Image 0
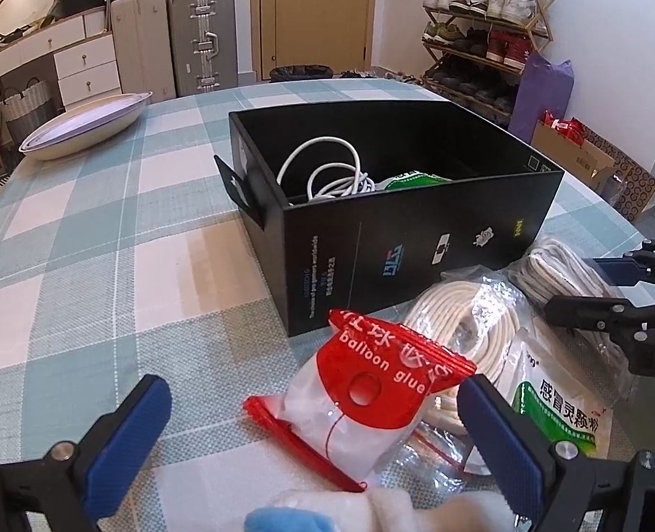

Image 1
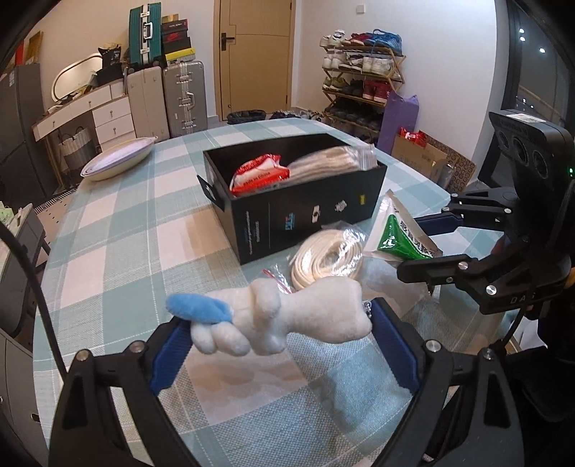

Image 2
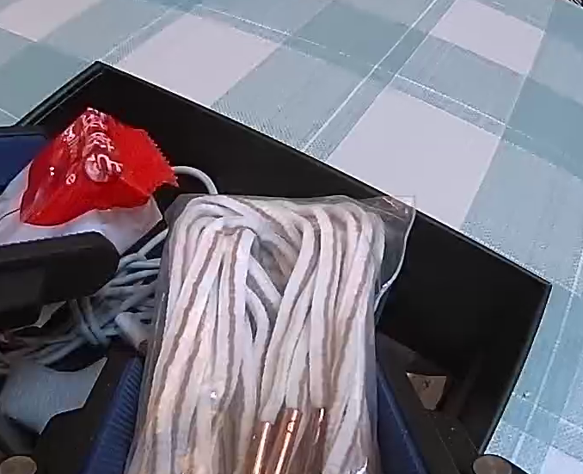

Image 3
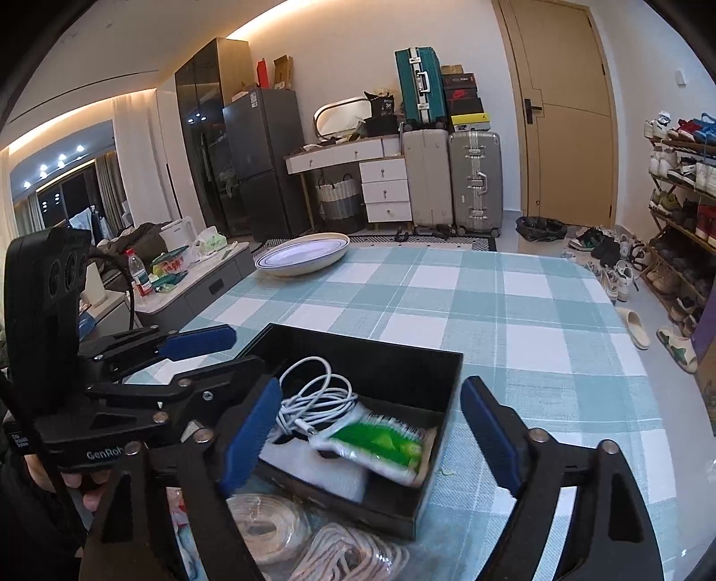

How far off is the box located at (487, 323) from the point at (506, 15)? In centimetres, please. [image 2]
The real-world distance between the point at (506, 15) and the box located at (487, 323) is approximately 30.3 centimetres.

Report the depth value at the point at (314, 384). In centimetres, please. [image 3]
In camera coordinates, the point at (314, 384) has a depth of 24.6 centimetres.

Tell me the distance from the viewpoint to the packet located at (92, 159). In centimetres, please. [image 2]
As far as I can tell, the packet located at (92, 159) is 12.7 centimetres from the camera.

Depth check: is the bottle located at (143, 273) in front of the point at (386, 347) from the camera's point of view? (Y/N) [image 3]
N

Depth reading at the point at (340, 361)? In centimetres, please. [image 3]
The camera's distance to the point at (340, 361) comes out to 22.9 centimetres.

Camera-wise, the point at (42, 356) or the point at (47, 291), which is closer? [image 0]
Of the point at (42, 356) and the point at (47, 291), the lower depth value goes to the point at (42, 356).

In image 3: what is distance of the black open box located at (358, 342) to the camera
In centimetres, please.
The camera's distance to the black open box located at (358, 342) comes out to 20.9 centimetres.

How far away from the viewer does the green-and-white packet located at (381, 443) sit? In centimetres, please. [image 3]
The camera's distance to the green-and-white packet located at (381, 443) comes out to 17.6 centimetres.

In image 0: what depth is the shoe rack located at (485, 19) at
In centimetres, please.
The shoe rack located at (485, 19) has a depth from the camera of 111.0 centimetres.

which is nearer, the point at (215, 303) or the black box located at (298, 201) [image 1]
Of the point at (215, 303) and the black box located at (298, 201), the camera is closer to the point at (215, 303).

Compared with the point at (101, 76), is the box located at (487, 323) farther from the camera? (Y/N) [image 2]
N

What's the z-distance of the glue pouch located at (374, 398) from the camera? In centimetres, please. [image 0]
The camera's distance to the glue pouch located at (374, 398) comes out to 11.2 centimetres.

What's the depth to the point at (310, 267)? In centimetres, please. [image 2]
The camera is separated from the point at (310, 267) by 12.2 centimetres.

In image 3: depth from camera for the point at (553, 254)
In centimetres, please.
The camera is separated from the point at (553, 254) by 100.9 centimetres.

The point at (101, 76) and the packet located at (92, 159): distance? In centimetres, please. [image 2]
The vector from the point at (101, 76) to the packet located at (92, 159) has a length of 7.3 centimetres.

